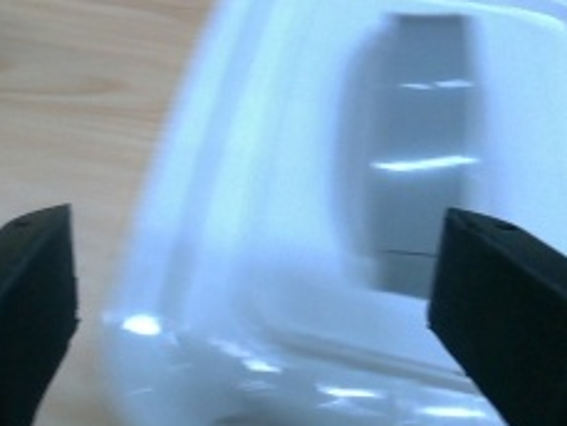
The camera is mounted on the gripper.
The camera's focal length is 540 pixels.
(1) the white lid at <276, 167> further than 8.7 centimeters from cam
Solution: Yes
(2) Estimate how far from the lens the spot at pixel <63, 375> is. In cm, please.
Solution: 14.3
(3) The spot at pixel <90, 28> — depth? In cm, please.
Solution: 22.9
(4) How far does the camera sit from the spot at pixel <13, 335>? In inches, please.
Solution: 2.7
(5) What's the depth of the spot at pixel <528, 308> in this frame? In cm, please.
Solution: 8.2
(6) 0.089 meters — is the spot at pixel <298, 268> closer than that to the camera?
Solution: No
